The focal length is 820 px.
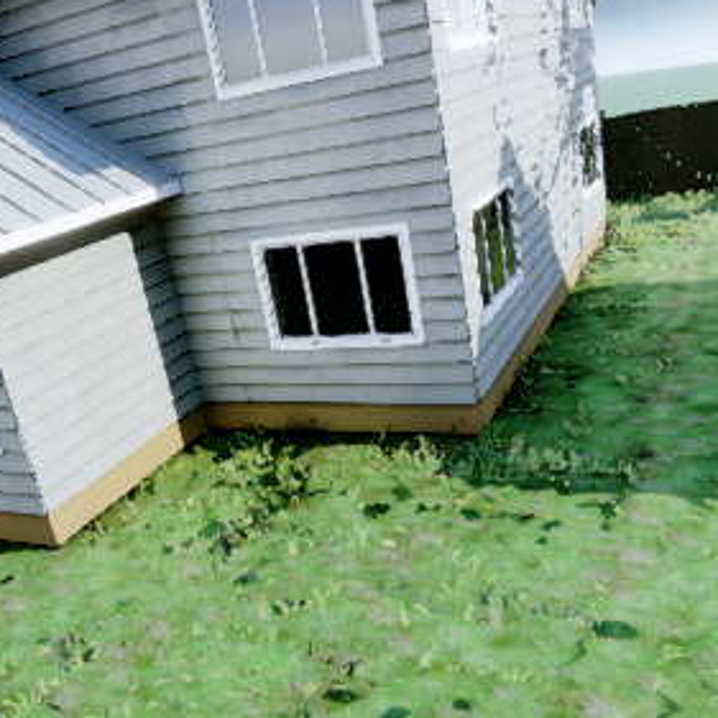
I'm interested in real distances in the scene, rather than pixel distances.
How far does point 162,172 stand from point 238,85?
1470 millimetres

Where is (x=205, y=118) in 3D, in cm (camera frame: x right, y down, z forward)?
(-180, -275, 933)

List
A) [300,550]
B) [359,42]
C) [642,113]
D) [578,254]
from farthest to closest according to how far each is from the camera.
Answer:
1. [642,113]
2. [578,254]
3. [359,42]
4. [300,550]

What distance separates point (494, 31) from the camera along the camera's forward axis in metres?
10.2

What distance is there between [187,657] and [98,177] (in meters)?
5.35

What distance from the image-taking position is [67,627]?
714 centimetres

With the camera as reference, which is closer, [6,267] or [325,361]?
[6,267]

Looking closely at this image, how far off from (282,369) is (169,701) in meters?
4.85

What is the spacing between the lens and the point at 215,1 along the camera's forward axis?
884 centimetres

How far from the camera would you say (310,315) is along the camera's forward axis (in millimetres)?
9778

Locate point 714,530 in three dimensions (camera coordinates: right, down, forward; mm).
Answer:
(2932, 1440, 7113)

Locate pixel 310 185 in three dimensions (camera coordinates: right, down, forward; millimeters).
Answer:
(-583, -1931, 9136)

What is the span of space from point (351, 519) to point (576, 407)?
10.8 ft

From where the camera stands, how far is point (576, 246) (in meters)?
14.8

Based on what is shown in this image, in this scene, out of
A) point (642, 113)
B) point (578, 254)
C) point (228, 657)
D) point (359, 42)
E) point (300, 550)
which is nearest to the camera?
point (228, 657)

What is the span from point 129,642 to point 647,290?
10.2 m

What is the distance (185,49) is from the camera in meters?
9.12

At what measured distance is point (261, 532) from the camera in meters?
8.22

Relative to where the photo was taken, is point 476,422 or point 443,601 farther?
point 476,422

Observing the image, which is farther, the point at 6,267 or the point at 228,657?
the point at 6,267

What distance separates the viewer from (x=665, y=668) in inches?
223

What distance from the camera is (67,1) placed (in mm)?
9471

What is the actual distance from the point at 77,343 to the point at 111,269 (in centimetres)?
104
